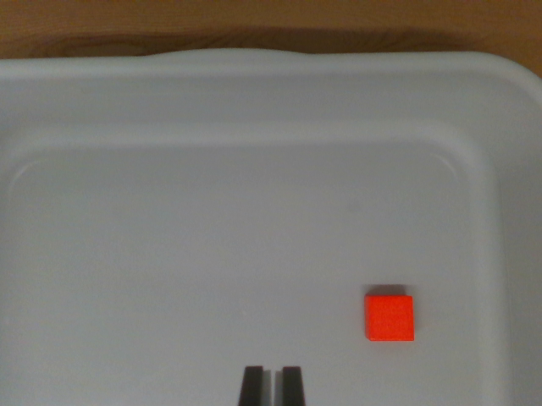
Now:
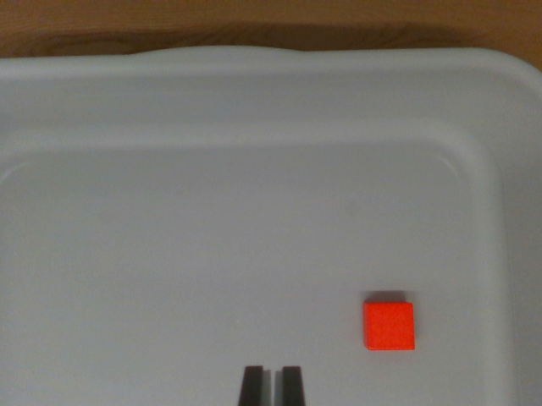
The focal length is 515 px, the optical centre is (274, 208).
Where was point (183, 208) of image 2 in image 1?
[192, 204]
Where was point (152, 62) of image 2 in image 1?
[166, 64]
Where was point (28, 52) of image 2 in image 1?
[43, 54]
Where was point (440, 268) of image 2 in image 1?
[439, 263]
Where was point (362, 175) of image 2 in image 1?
[364, 173]
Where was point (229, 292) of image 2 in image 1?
[236, 285]
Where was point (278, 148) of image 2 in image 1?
[283, 147]
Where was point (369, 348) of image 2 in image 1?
[370, 339]
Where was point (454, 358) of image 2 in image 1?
[452, 349]
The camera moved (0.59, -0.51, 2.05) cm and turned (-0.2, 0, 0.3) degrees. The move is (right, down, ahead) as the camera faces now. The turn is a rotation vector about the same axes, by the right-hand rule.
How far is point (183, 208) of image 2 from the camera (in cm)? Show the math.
In image 1: (192, 204)
Lens distortion: small
With the camera's turn undone = (192, 204) rotated by (0.2, 0, -0.3) degrees = (192, 203)
Parallax in x = 192 - 183 = 9 px, too small to triangulate
Depth by eye ~ 52.0 cm
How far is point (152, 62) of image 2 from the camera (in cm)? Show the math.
In image 1: (166, 64)
Lens distortion: small
With the camera's turn undone = (166, 64) rotated by (0.2, 0, -0.3) degrees = (165, 63)
Parallax in x = 165 - 152 = 13 px
Pixels from centre = 165 - 274 = -109 px
Depth = (focal length * move right - pixels from centre * move ahead) / parallax = (515 * 0.59 - (-109) * 2.05) / 13 = (303.85 - (-223.45)) / 13 = 527.3 / 13 = 40.6 cm
